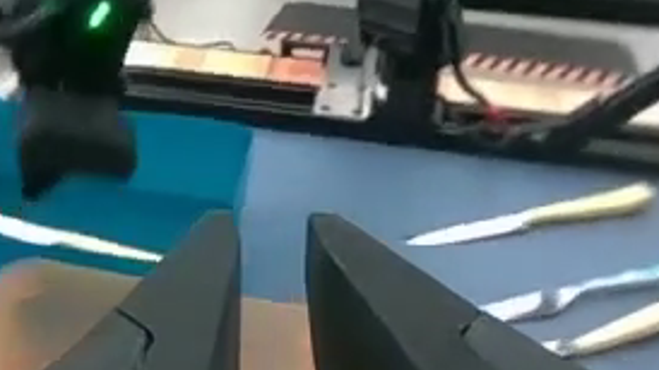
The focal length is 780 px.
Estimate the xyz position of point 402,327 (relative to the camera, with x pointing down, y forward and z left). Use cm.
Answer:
(1.3, 7.5, -0.6)

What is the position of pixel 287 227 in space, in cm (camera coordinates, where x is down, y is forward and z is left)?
(3.1, 60.7, 3.5)

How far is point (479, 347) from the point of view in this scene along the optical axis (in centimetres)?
7.2

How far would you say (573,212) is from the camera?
0.65 meters

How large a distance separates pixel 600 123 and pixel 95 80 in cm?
47.6

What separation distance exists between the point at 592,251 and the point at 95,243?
366mm

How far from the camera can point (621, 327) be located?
0.54 meters

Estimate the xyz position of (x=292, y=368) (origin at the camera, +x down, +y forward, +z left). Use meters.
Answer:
(0.100, 0.439, 0.023)

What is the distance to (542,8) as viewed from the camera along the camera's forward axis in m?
1.04

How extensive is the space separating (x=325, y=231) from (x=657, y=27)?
40.86 inches

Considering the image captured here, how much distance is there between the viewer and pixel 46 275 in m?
0.43

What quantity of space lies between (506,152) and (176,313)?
2.233ft

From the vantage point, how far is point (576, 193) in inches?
27.19

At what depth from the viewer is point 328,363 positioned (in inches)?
3.74

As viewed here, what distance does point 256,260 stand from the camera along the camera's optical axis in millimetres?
568

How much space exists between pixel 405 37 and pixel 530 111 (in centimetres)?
17.0

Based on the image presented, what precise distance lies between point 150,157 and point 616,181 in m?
0.40

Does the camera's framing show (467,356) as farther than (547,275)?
No

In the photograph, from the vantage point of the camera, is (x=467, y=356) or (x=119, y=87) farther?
(x=119, y=87)

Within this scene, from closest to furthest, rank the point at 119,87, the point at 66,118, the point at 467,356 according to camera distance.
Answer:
the point at 467,356 < the point at 66,118 < the point at 119,87

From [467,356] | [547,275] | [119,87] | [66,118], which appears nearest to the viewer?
[467,356]

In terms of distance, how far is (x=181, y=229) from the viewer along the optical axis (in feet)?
1.93
